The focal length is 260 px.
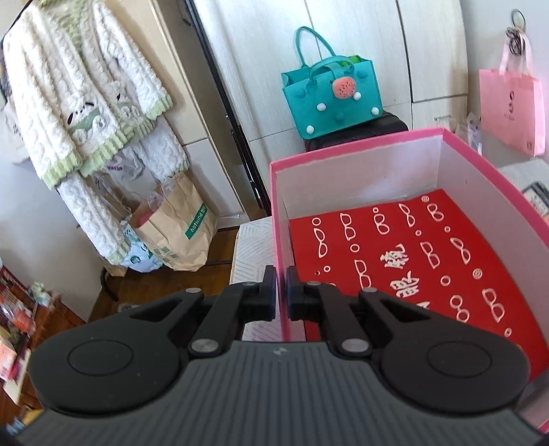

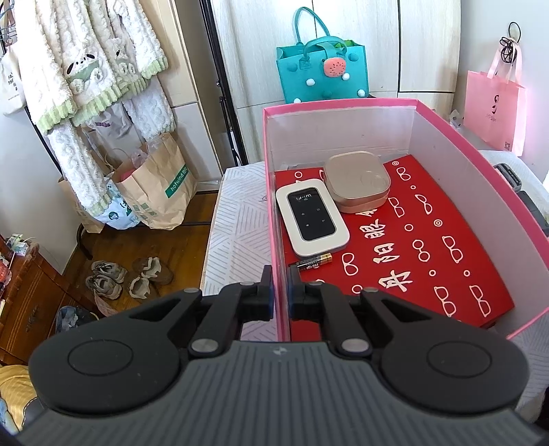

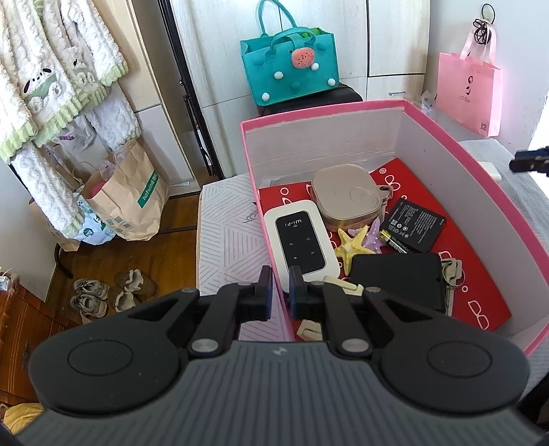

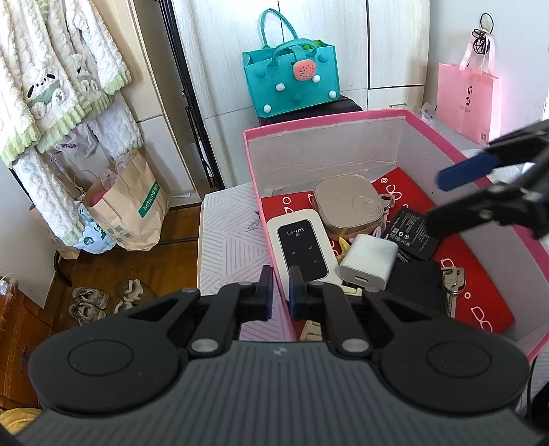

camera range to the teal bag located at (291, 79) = 28.0 in.
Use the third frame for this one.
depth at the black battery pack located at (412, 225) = 9.6 in.
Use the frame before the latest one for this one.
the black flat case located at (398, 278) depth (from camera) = 7.9 in.
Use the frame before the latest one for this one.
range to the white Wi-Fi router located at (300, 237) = 10.0 in.
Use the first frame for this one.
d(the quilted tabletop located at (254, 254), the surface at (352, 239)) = 4.7 in.
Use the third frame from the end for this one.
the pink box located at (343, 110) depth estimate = 11.3 in.
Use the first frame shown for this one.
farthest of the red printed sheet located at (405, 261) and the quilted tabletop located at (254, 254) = The quilted tabletop.
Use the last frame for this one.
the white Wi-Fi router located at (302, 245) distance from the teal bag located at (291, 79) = 25.0 in.
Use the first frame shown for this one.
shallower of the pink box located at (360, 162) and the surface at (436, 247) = The surface at (436, 247).
